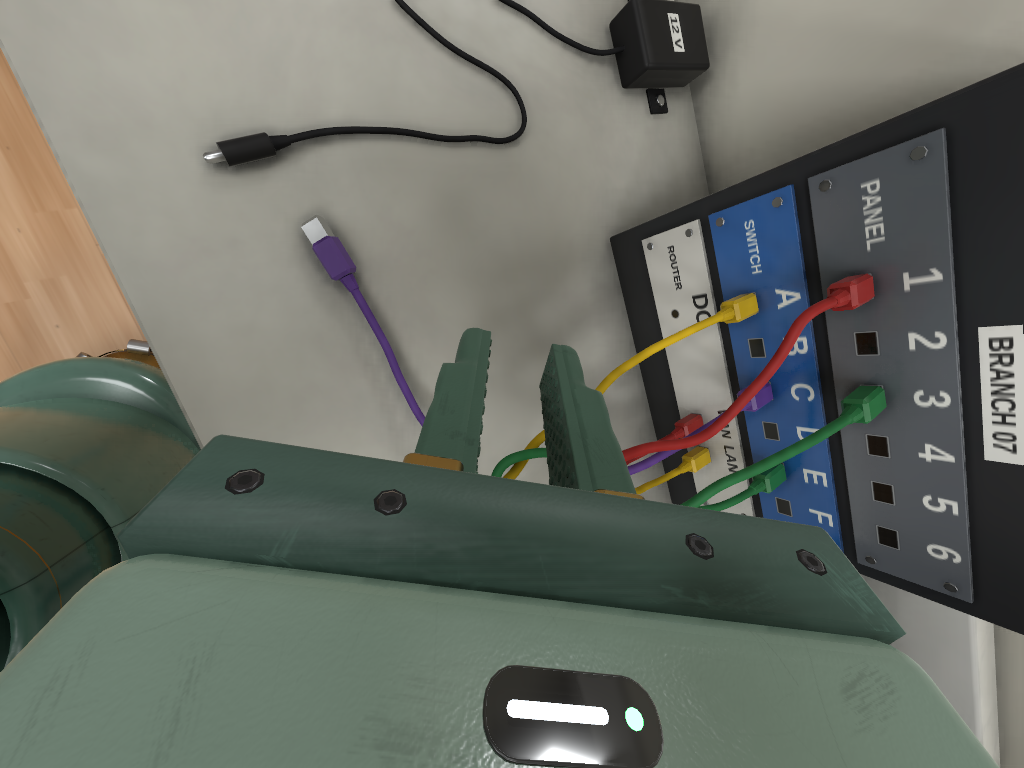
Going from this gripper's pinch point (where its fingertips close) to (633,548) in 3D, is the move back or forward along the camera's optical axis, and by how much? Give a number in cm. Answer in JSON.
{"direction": "back", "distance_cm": 9.2}

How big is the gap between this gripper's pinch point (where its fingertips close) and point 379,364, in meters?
0.143

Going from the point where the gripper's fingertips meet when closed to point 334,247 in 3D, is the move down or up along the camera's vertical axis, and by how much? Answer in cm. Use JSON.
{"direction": "up", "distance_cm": 7.2}

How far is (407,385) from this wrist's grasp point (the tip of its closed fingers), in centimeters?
12.6

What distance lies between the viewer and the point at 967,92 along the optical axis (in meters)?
0.162

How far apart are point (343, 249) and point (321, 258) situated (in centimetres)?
1.4

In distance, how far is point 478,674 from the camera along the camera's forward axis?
0.041 meters

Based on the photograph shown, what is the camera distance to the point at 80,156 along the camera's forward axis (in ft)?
0.626

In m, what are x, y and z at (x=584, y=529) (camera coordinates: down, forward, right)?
(0.023, 0.061, 0.012)

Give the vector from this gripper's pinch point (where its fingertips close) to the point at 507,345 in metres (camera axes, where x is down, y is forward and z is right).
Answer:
(-0.021, 0.156, -0.005)

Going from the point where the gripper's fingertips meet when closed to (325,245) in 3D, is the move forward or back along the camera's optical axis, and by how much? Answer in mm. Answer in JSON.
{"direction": "forward", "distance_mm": 77}

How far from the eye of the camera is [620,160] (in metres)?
0.356

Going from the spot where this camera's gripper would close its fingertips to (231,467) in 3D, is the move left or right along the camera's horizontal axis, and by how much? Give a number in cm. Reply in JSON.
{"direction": "left", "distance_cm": 4.3}

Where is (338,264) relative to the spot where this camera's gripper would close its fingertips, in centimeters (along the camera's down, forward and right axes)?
(-6.2, 8.1, -10.7)

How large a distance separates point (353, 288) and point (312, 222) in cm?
4.3

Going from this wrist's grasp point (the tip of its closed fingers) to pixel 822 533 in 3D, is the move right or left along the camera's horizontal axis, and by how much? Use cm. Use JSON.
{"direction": "right", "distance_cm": 5.7}

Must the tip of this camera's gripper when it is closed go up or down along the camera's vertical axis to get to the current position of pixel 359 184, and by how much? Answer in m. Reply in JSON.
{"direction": "up", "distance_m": 0.121}

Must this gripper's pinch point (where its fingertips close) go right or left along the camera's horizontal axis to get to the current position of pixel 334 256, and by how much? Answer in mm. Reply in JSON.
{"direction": "left", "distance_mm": 109}

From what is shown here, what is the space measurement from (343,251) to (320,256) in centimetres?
1.4

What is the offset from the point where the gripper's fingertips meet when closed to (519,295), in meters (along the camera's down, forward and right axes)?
(-0.062, 0.159, 0.004)
